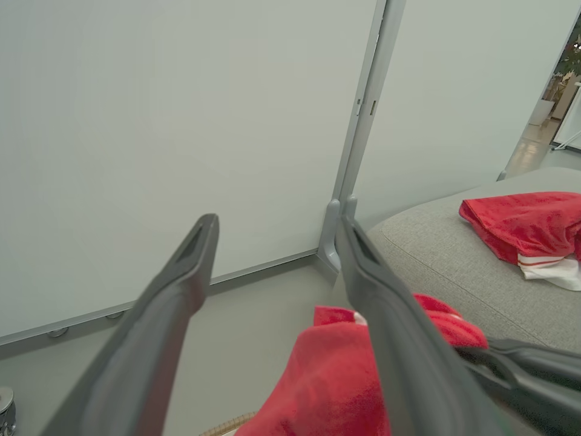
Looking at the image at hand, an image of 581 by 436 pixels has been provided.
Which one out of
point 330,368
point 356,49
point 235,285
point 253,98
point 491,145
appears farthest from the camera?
point 491,145

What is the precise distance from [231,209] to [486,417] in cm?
60.3

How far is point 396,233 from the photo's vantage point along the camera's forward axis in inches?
20.29

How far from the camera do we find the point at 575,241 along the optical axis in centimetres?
41.3

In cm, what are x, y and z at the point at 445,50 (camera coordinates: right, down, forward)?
(40.0, -43.1, 76.2)

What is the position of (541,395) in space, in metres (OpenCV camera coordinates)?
(0.085, 0.060, 0.103)

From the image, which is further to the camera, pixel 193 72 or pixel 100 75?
pixel 193 72

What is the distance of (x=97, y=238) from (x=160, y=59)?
0.32 meters

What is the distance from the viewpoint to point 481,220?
48.2 cm

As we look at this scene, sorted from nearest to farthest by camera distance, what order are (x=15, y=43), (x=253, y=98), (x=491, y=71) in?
(x=15, y=43) < (x=253, y=98) < (x=491, y=71)

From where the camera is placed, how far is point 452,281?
0.43 metres

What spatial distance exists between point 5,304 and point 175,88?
18.39 inches

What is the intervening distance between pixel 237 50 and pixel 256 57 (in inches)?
1.51

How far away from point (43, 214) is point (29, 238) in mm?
47

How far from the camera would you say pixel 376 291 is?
0.08 meters

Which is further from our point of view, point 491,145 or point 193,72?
point 491,145

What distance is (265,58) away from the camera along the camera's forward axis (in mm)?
510

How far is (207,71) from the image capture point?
1.523 ft

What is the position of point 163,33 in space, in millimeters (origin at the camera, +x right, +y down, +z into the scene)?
(-182, -267, 401)

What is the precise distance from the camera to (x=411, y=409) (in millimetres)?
57

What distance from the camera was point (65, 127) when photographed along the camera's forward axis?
38.9cm

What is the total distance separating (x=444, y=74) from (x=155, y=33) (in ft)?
2.44

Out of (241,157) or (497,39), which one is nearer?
(241,157)
